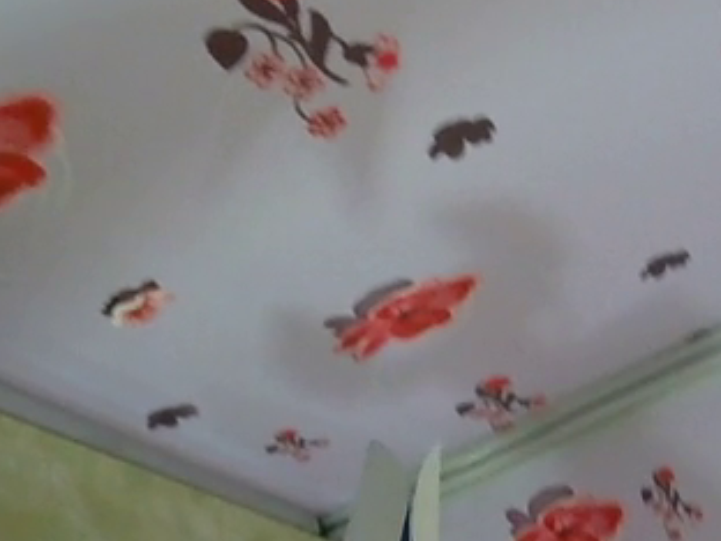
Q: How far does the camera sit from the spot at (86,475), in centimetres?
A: 61 cm
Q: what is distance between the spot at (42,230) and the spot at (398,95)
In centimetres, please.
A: 21 cm
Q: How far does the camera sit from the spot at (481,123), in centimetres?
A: 55 cm
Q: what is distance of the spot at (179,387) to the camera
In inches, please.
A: 27 in
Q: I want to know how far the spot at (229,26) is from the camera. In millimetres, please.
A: 451 mm
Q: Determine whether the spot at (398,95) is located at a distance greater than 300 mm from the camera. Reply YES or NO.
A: YES
